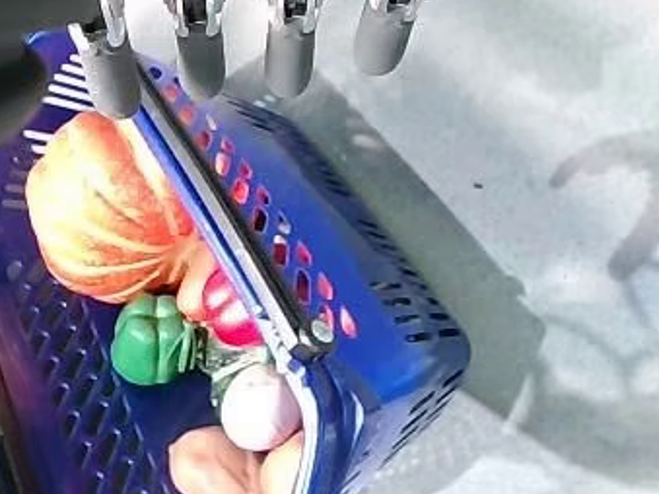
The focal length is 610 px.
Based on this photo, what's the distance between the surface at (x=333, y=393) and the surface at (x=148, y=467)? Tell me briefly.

Between the surface at (x=333, y=393) and the surface at (x=148, y=467), the distance is 0.291 m.

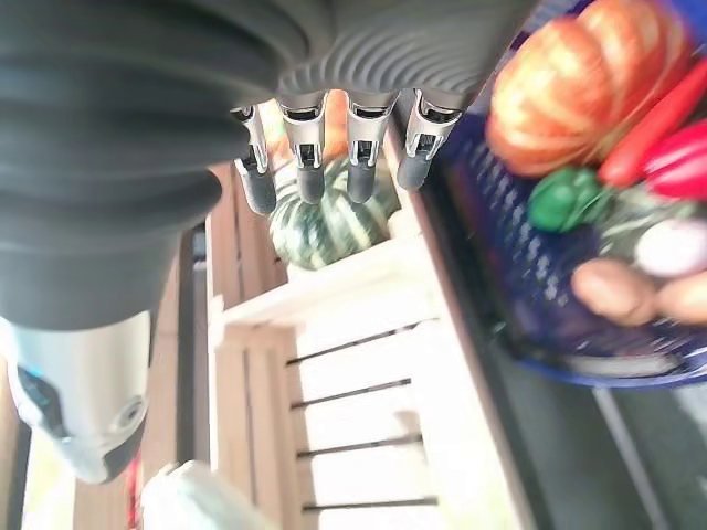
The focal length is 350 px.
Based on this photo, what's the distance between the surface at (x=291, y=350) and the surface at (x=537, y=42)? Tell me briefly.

Between the surface at (x=291, y=350) and the surface at (x=537, y=42), the distance is 0.561 m.

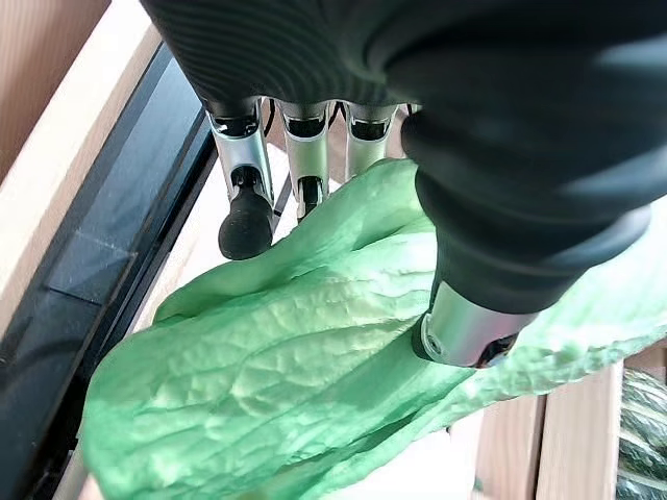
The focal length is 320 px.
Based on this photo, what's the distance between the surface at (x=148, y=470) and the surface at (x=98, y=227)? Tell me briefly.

Between the surface at (x=148, y=470) and the surface at (x=98, y=227), the distance is 0.108 m.

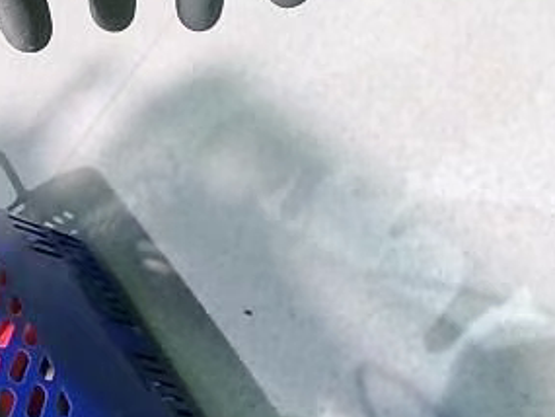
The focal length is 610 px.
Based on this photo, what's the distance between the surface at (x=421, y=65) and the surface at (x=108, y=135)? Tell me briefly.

Between the surface at (x=421, y=65) and the surface at (x=108, y=135), the distance is 0.398 m.

